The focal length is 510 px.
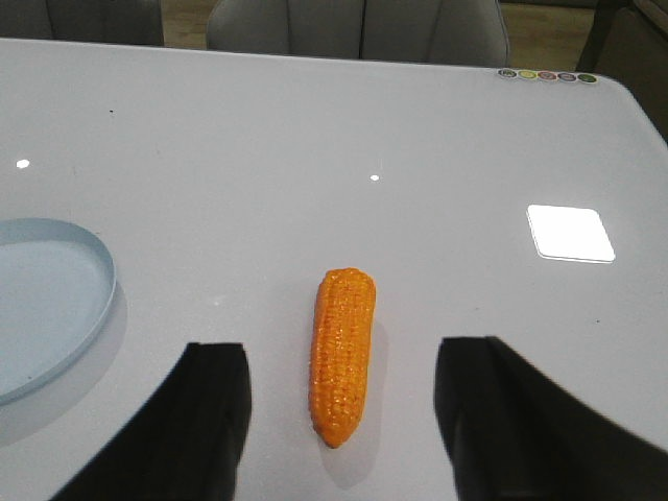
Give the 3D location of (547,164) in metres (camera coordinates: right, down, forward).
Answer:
(0.246, -0.084, 0.586)

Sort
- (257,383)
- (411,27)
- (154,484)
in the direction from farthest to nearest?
(411,27) > (257,383) > (154,484)

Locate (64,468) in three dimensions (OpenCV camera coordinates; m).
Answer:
(-0.168, 0.145, 0.326)

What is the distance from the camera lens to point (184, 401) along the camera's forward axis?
9.2cm

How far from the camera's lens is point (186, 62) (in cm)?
73.1

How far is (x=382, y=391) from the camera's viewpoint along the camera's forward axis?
1.222ft

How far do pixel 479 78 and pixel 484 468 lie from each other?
2.389 ft

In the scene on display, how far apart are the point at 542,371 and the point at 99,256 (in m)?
0.377

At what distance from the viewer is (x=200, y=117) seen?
24.84 inches

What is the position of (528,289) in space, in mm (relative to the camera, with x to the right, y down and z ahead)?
(172, 44, 448)

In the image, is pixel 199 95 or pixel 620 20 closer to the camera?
pixel 199 95

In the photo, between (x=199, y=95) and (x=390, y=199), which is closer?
(x=390, y=199)

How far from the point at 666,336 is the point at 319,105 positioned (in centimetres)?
45.1

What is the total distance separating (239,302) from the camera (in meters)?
0.426

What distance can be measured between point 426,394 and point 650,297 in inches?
8.96

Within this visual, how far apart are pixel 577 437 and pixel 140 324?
0.381 m

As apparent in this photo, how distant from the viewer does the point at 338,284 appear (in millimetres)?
388

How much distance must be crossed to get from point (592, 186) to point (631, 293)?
153mm

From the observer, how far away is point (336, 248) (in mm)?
476

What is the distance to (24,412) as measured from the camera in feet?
1.153

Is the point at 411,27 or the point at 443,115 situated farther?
the point at 411,27

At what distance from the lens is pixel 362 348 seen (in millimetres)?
356

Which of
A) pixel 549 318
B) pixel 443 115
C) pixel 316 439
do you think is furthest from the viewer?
pixel 443 115
